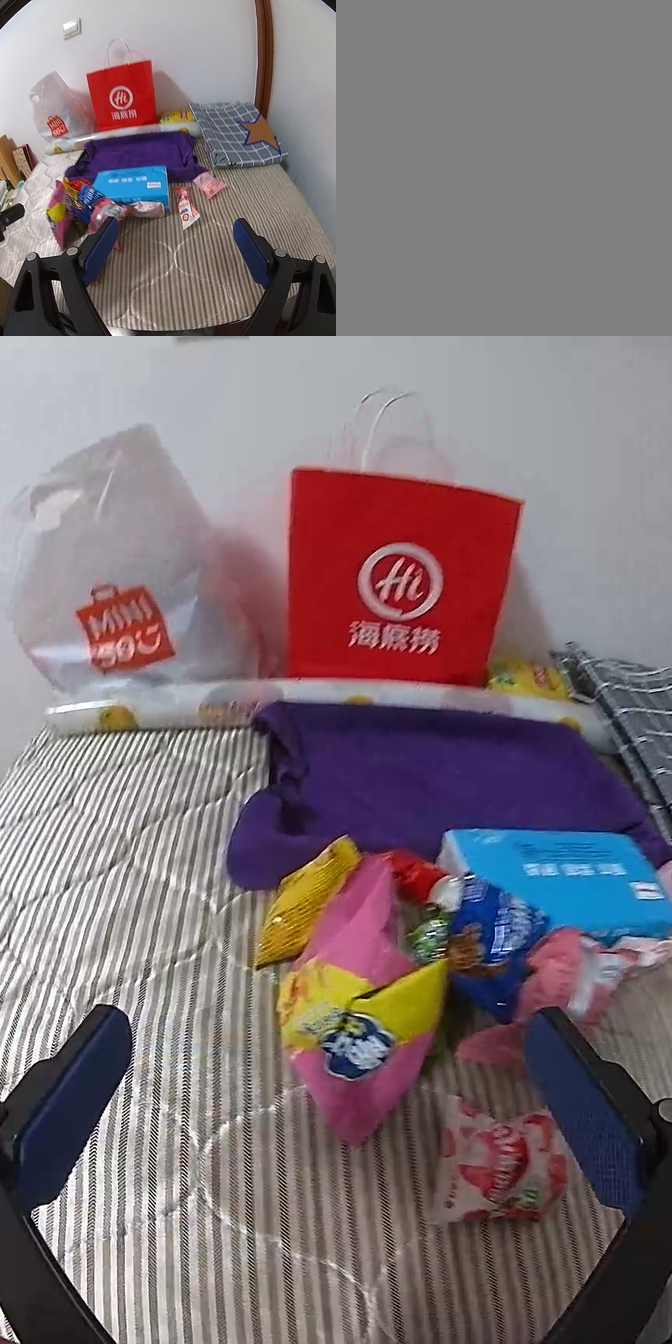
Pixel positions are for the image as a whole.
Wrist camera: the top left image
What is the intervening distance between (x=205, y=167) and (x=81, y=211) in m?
0.290

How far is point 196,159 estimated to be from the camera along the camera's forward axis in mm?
404

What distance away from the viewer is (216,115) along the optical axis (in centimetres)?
54.4

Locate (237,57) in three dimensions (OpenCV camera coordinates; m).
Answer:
(0.282, -0.472, 0.503)

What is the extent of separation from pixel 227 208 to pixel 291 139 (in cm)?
42.2

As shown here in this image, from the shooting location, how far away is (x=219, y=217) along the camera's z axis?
29.2 cm

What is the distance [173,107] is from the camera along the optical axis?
64.8 centimetres

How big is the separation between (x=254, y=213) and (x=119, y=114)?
1.708 feet

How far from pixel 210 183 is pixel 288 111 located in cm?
45.5

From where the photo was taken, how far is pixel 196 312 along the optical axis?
15.8 cm

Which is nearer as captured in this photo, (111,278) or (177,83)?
(111,278)

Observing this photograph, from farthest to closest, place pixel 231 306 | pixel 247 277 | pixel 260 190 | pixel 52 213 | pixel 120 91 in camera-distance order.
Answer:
pixel 120 91
pixel 260 190
pixel 52 213
pixel 247 277
pixel 231 306

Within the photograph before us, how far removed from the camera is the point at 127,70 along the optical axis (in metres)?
0.437

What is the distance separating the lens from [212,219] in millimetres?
291

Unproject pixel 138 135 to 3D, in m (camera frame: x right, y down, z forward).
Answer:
(-0.098, -0.108, 0.517)

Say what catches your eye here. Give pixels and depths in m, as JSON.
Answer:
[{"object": "pink packet", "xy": [210, 185], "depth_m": 0.333}, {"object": "folded checked cloth", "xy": [234, 135], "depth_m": 0.475}, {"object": "slim red-and-white packet", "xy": [187, 209], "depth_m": 0.277}, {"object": "blue box", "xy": [134, 186], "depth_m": 0.291}, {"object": "paper roll", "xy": [126, 133], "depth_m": 0.521}]

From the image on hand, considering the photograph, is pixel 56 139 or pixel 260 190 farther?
pixel 56 139

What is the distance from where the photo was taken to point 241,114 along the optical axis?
1.736ft
